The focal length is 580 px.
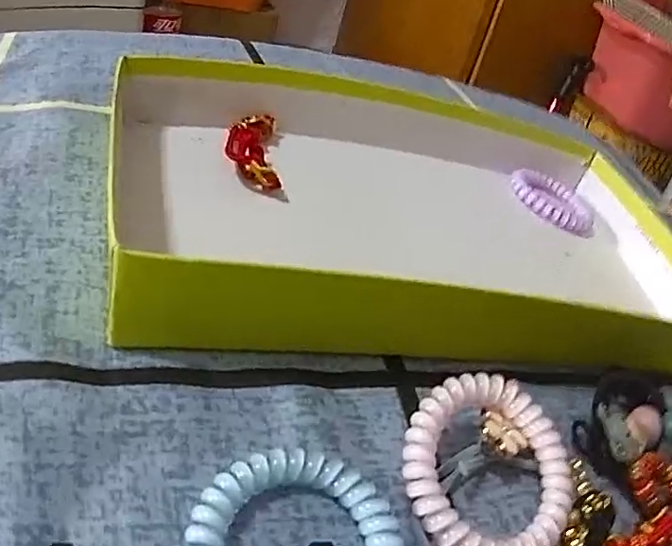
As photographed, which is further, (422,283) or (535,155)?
(535,155)

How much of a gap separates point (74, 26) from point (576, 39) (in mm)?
1067

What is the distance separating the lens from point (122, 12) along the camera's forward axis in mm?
1177

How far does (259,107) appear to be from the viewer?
0.27m

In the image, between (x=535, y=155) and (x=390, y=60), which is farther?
(x=390, y=60)

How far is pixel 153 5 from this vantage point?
1.37 m

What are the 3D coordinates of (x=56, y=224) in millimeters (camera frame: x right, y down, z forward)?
(-95, -20, 185)

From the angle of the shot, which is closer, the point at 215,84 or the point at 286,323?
the point at 286,323

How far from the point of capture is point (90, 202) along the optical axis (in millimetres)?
200

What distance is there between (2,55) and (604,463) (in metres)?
0.36

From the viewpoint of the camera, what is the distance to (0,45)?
0.30 metres

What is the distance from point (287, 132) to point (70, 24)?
3.758 ft

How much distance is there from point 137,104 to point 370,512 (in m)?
0.20

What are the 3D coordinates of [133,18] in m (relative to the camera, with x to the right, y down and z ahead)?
(-0.417, -0.609, 1.200)

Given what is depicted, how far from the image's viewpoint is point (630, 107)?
1.01 metres

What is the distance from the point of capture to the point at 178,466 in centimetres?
12.9

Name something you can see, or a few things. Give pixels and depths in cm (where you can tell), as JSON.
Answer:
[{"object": "pink coil band", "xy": [485, 487]}, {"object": "red knot charm", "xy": [255, 153], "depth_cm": 23.5}, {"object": "purple coil band", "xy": [553, 201]}, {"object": "lime-green box", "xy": [386, 303], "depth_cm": 16.4}, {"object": "light blue coil band", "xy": [291, 544]}]

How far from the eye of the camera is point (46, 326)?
0.15 m
